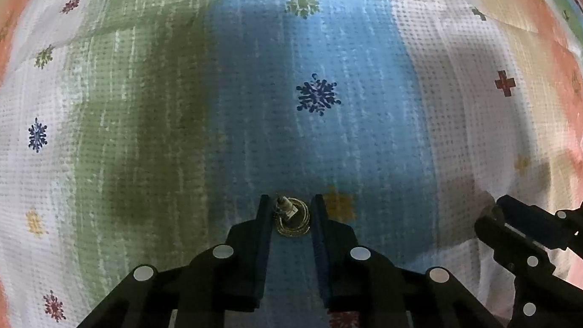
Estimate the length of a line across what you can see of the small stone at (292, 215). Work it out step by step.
Actual size ~ 1.9 cm
Opposite edges: (291, 237), (293, 198)
Apparent size = sqrt((293 - 291)**2 + (237 - 198)**2) = 39 px
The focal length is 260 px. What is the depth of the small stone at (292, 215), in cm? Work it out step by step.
Depth = focal length * actual size / apparent size = 260 * 1.9 / 39 = 12.7 cm
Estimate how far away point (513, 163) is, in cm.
12.8
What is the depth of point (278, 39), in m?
0.136
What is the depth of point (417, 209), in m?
0.122
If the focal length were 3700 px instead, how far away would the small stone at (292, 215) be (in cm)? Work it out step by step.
Depth = focal length * actual size / apparent size = 3700 * 1.9 / 39 = 180.3 cm
